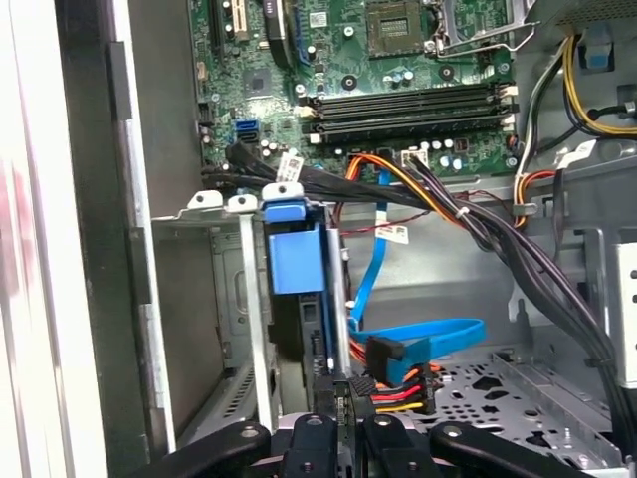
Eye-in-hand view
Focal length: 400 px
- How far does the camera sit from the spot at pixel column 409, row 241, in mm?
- Somewhere near 324 mm.
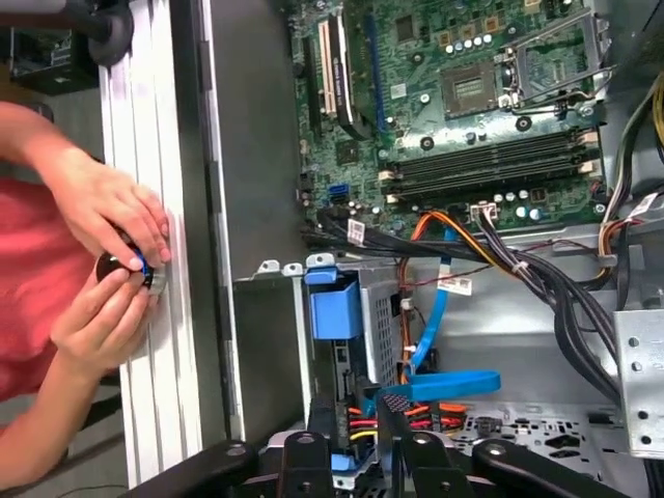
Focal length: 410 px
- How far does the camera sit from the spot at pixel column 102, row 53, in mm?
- Somewhere near 524 mm.
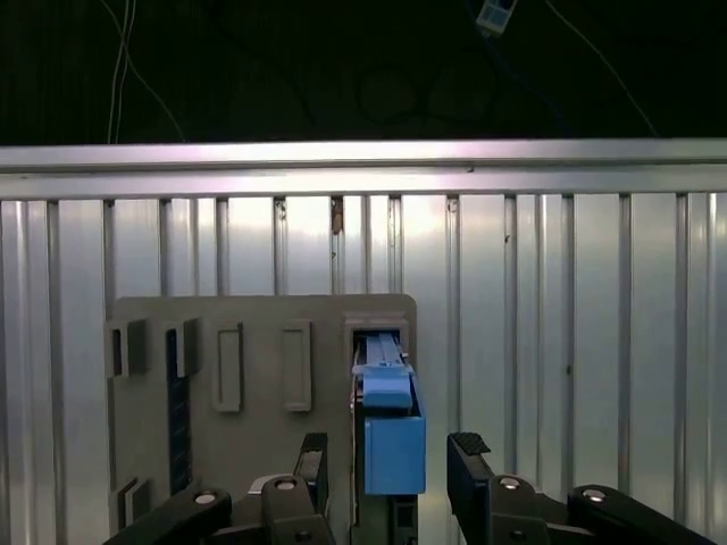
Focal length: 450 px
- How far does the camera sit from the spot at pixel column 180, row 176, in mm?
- Somewhere near 313 mm.
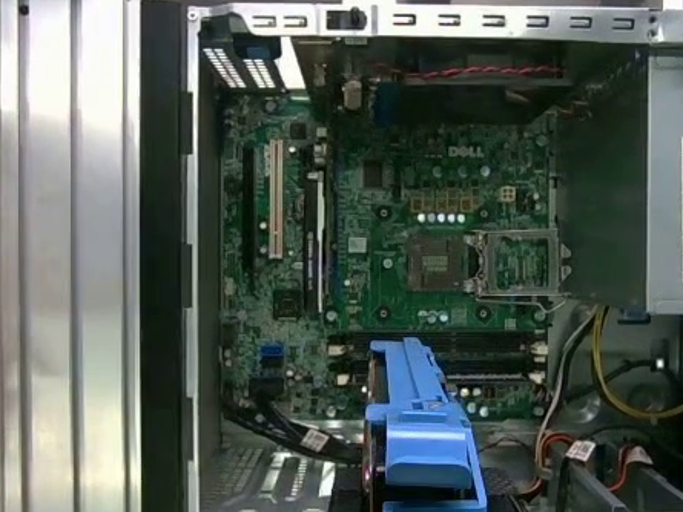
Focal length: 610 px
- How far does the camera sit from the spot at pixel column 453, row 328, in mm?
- Somewhere near 453 mm.
